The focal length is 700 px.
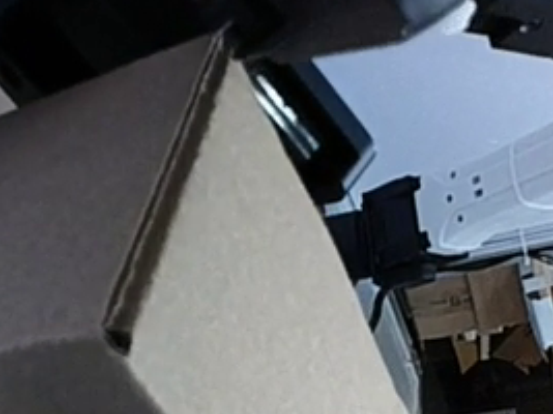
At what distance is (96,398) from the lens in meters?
0.069

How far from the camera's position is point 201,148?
8.5 centimetres

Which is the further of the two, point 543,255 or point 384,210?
point 543,255

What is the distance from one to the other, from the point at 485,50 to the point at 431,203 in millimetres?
258

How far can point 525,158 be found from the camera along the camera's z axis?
1.595 ft

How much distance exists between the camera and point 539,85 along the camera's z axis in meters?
0.758

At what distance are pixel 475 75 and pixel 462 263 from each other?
0.273 meters

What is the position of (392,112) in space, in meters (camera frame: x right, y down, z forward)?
(0.135, -0.107, 0.805)

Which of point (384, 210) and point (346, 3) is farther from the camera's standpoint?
point (384, 210)

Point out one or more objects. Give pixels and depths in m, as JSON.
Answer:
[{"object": "box", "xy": [19, 278], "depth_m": 0.076}]

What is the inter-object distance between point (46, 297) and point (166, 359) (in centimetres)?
1.4

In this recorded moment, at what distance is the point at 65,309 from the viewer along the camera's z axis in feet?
0.224

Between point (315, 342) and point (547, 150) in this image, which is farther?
point (547, 150)

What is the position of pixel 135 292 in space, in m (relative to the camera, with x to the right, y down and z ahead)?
(-0.014, 0.009, 0.069)

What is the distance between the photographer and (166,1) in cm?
11.2

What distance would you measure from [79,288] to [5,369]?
0.040 ft

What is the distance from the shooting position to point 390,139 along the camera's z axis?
0.834 metres

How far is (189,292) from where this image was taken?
77mm
